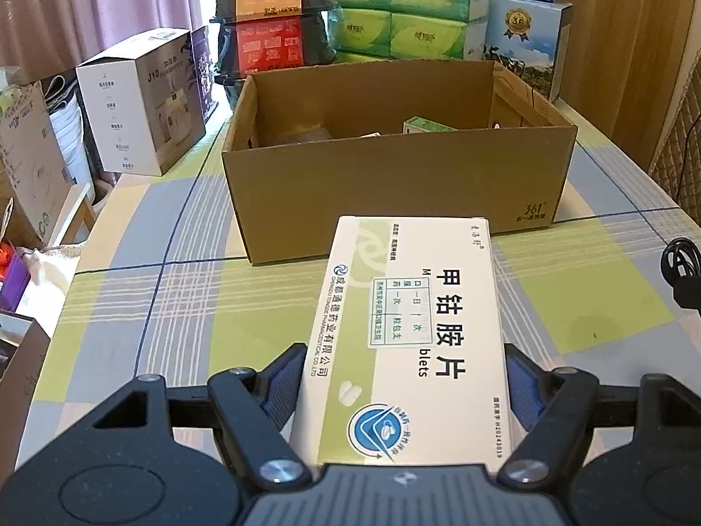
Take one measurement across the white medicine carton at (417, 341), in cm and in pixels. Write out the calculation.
Real size ≈ 6.7 cm
Edges: (310, 338), (502, 345)
Size in the image = √((502 − 310)² + (345 − 338)²) = 192 px
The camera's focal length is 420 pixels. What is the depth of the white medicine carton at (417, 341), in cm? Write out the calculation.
Depth = focal length × real size / size in the image = 420 × 6.7 / 192 = 14.7 cm
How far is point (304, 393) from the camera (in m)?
0.127
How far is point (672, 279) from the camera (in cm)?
21.1
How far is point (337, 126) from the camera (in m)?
0.545
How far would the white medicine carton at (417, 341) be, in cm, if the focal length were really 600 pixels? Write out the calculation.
Depth = focal length × real size / size in the image = 600 × 6.7 / 192 = 20.9 cm
